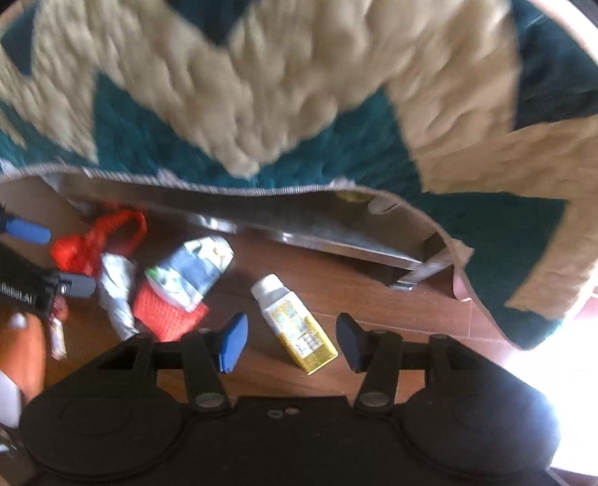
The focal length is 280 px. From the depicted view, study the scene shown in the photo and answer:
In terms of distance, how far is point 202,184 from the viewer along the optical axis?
215mm

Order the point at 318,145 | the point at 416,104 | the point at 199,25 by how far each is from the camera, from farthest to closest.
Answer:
the point at 318,145 → the point at 416,104 → the point at 199,25

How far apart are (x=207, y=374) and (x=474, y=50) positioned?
5.79 inches

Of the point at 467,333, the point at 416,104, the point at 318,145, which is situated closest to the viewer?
the point at 416,104

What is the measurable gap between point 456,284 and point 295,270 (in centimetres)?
25.8

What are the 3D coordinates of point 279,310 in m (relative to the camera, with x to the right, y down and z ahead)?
(-0.020, 0.070, 0.347)

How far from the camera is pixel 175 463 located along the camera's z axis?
3.6 cm

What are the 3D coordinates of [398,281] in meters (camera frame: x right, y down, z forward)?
(0.150, 0.039, 0.384)

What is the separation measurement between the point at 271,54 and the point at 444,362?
13.1 centimetres

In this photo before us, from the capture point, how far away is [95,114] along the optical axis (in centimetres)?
13.4

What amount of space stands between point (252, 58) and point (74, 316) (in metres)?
0.481

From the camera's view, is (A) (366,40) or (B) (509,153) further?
(B) (509,153)

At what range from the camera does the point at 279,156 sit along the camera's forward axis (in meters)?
0.170

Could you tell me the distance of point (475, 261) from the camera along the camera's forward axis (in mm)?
211

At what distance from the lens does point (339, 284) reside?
0.395 m

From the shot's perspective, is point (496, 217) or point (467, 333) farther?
point (467, 333)

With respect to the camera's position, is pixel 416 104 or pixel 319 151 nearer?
pixel 416 104

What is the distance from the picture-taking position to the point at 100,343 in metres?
0.349

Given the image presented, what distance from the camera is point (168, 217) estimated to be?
400mm

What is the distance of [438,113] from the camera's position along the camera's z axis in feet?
0.358

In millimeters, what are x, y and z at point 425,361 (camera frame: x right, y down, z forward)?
(43, 35, 80)

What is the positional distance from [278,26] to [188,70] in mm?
50

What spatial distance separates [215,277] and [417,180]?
29.8cm
